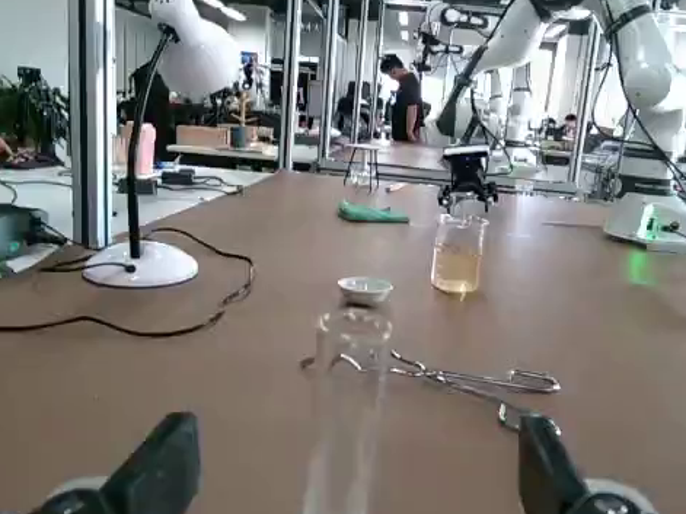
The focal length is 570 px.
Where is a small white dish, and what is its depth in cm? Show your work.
Pixel: (359, 290)
Edge pixels: (341, 291), (389, 291)
Span in pixels = 389 - 341 = 48 px
Physical span: about 5.8 cm
Distance = focal length * physical span / span in pixels = 570 * 5.8 / 48 = 68.9 cm
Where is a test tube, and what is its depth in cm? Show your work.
Pixel: (353, 339)
Edge pixels: (314, 443), (374, 448)
Span in pixels = sqrt((374 - 314)^2 + (448 - 443)^2) = 60 px
Physical span: about 1.6 cm
Distance = focal length * physical span / span in pixels = 570 * 1.6 / 60 = 15.2 cm
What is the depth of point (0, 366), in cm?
46.2
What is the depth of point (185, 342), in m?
0.540
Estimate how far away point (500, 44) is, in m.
1.361
